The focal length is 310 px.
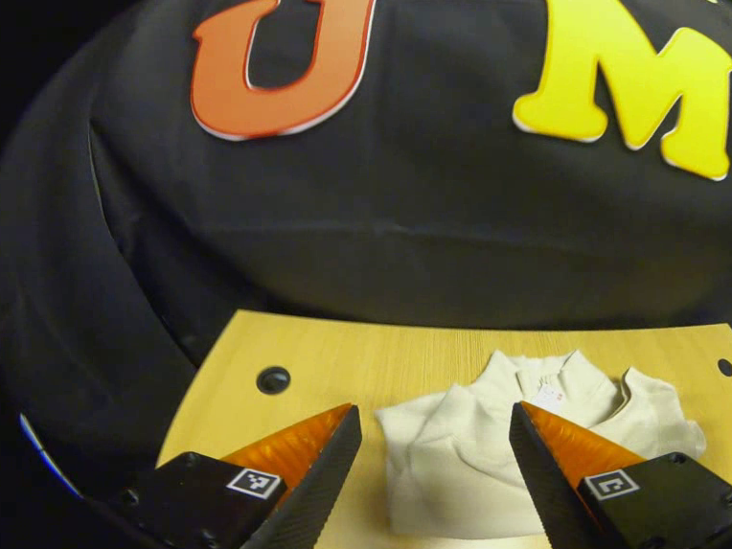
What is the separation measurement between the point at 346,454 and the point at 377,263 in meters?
0.335

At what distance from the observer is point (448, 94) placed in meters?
0.271

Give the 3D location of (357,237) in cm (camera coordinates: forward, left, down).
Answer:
(41.1, 1.2, -5.7)

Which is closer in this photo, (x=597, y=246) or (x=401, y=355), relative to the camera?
(x=597, y=246)

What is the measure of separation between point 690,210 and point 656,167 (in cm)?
10.3

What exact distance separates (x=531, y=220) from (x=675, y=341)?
0.436 metres

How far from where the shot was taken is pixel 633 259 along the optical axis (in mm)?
310

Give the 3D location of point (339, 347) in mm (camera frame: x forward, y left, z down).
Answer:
(472, 45, 129)

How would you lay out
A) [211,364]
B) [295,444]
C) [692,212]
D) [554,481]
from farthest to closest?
[211,364]
[692,212]
[295,444]
[554,481]

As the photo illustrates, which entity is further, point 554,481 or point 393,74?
point 393,74

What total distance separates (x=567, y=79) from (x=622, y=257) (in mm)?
285

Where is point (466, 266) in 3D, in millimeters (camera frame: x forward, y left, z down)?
(403, -136, -13)

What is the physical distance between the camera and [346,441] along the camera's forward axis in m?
0.120

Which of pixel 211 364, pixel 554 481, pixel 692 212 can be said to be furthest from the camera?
pixel 211 364

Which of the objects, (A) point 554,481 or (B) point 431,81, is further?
(B) point 431,81

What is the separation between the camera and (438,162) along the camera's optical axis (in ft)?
1.063

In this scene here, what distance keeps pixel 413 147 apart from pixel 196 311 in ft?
1.666

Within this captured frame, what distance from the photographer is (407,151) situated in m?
0.325

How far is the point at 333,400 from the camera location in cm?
38.9

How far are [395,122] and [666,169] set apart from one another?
0.344 m

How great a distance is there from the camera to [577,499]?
50 mm

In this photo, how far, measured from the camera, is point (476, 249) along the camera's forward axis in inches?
15.01

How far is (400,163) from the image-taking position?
1.103ft
